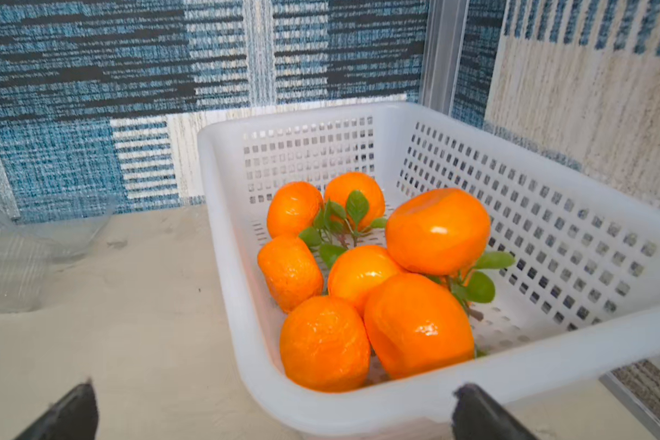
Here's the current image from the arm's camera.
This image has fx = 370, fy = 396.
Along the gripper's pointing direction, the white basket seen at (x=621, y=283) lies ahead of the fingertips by 12.7cm.
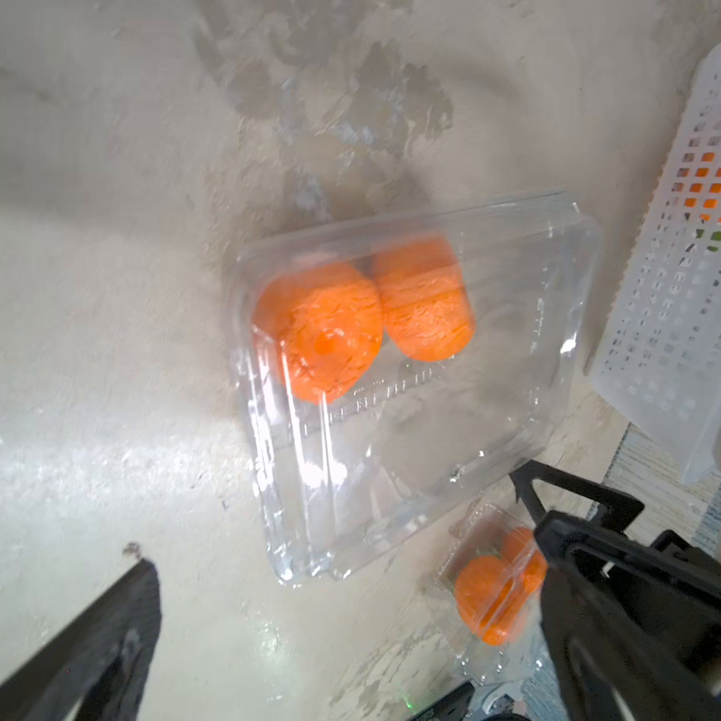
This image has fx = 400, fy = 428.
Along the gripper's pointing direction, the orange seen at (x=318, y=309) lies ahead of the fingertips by 8.8cm.
